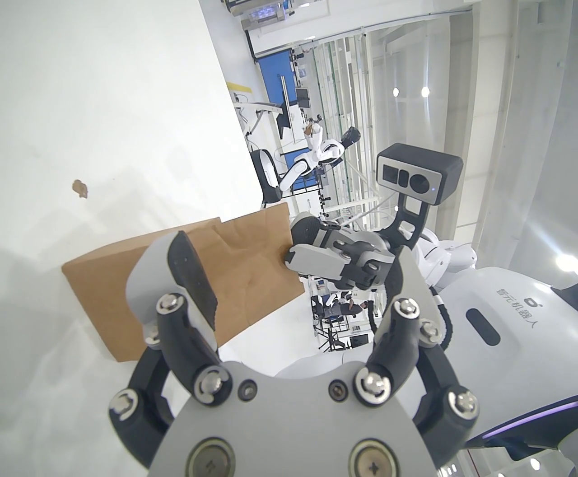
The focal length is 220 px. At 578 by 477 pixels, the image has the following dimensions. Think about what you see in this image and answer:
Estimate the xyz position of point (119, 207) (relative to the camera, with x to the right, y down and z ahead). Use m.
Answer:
(-0.153, -0.027, 0.181)

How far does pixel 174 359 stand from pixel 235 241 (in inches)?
3.35

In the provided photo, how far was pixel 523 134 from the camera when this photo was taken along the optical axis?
3402mm

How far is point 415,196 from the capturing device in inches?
7.78

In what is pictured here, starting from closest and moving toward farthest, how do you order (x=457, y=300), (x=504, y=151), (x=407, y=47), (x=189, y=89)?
(x=189, y=89), (x=457, y=300), (x=504, y=151), (x=407, y=47)

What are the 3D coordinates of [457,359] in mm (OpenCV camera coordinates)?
(262, 195, 331)

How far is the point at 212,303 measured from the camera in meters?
0.100

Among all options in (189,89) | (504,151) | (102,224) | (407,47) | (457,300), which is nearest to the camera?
(102,224)

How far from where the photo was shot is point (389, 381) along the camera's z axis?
60mm

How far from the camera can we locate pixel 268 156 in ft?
8.936

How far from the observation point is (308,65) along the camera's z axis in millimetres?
5544

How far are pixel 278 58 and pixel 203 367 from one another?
5.818m

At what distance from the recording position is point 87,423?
117mm

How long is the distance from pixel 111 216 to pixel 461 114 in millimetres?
6001

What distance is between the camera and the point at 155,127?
0.249 metres

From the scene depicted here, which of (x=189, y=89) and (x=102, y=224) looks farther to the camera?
(x=189, y=89)

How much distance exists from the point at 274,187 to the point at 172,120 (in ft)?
8.172

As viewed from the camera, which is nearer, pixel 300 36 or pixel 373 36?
pixel 300 36

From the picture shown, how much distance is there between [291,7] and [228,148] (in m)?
5.518

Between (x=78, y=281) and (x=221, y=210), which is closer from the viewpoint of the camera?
(x=78, y=281)

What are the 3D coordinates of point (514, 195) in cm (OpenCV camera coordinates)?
(437.2, -85.6, 401.1)

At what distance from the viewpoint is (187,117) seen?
1.086ft

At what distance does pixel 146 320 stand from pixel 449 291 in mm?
519
